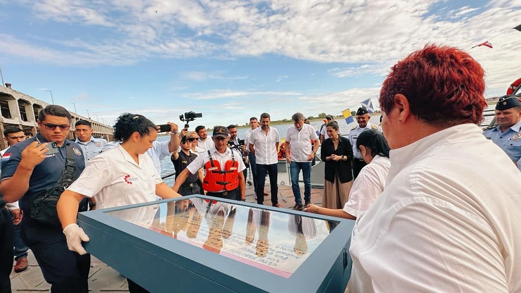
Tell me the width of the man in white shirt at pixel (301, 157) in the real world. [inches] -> 17.6 inches
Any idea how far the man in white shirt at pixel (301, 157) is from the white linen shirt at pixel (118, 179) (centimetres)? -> 304.3 centimetres
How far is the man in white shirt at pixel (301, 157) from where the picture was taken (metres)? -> 4.468 metres
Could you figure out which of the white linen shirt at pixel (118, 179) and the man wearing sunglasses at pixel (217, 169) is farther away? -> The man wearing sunglasses
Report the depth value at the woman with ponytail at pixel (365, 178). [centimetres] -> 189.0 centimetres
